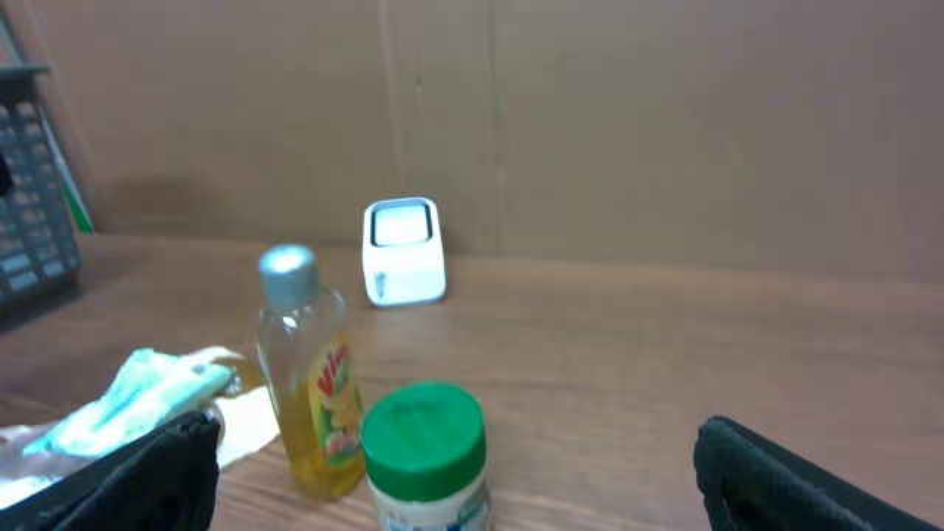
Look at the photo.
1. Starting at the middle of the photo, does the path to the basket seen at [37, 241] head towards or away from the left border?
Towards.
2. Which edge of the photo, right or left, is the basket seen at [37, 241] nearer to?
Left.
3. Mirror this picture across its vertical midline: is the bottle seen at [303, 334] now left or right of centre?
Right.
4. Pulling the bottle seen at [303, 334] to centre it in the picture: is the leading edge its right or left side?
Right.
